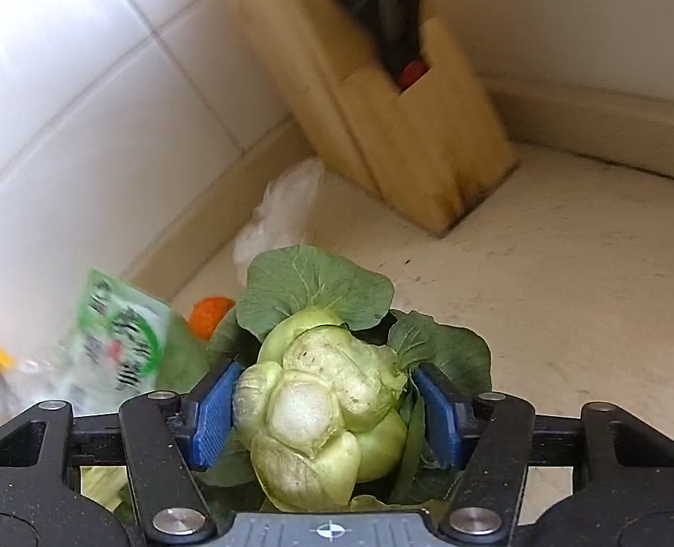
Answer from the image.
What's the camera depth reading for the spot at pixel (168, 497), in centimeters? Number only. -> 6.1
What's the camera depth reading for the spot at pixel (371, 47), in centimeters? Number only. -> 23.4
What's the camera depth reading for the spot at pixel (80, 39), in centimeters? Number only. -> 29.8
What's the camera depth reading for the spot at pixel (587, 331), in centimeters? Number only. -> 20.8
What's the camera depth reading for the spot at pixel (35, 482), in centimeters? Number only. -> 5.8
What's the camera depth reading for the spot at pixel (506, 370), in centimeters? Number only. -> 21.7
What's the depth to the spot at pixel (576, 9), in centimeters? Number only. -> 21.4
How far is the spot at pixel (168, 497) to the spot at pixel (506, 370), in centimeters? Number only. -> 18.6
